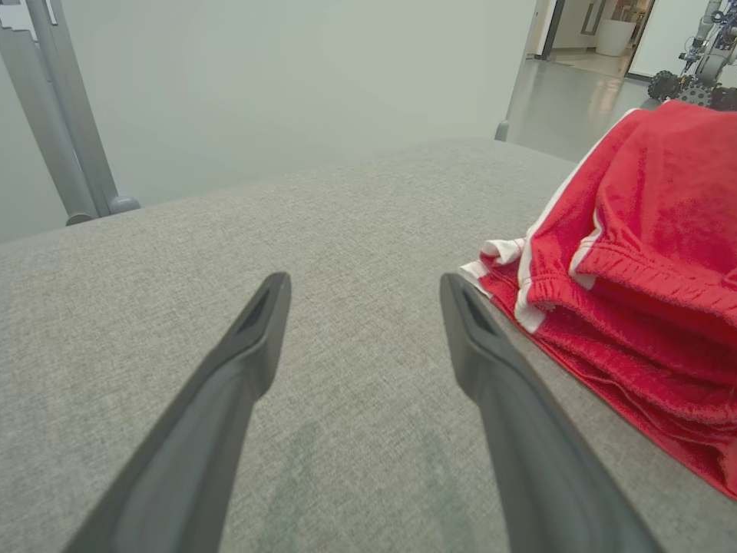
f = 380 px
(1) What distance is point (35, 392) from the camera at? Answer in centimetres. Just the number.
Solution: 14.2
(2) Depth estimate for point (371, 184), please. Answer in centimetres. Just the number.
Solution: 34.0
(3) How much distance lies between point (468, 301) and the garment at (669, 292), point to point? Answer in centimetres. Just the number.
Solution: 11.4
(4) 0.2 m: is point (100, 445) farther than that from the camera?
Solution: No
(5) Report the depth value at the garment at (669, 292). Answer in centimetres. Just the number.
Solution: 15.5
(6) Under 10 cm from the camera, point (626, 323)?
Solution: No
